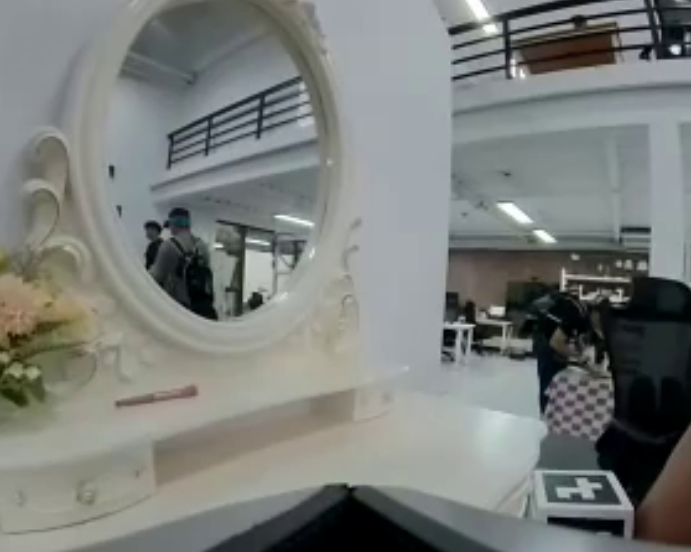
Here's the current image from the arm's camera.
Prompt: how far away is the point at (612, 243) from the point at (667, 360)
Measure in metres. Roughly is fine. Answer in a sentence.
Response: The straight-line distance between the point at (667, 360) and the point at (612, 243) is 5.5 m.

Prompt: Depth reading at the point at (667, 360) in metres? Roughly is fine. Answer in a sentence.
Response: The camera's distance to the point at (667, 360) comes out to 1.2 m.

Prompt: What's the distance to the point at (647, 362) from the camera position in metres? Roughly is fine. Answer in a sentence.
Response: The distance between the lens and the point at (647, 362) is 1.2 m.

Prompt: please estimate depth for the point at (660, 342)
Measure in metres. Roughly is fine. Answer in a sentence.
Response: In camera coordinates, the point at (660, 342) has a depth of 1.2 m.

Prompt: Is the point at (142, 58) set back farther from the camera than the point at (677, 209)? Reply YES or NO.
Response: NO

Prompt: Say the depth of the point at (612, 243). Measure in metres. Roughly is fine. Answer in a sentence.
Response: From the lens, the point at (612, 243) is about 5.5 m away.

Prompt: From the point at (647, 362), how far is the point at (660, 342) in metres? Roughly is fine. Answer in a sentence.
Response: The point at (647, 362) and the point at (660, 342) sit about 0.1 m from each other.

